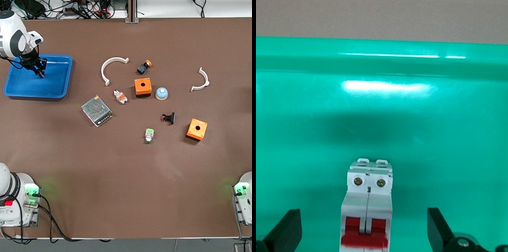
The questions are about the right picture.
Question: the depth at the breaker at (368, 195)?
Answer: 167 mm.

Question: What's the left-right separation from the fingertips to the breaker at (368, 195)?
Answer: Right: 4 mm.

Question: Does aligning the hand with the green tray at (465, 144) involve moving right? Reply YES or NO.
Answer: YES.

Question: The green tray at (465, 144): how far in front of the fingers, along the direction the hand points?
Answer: 45 mm.

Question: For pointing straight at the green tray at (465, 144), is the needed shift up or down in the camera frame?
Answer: Up.

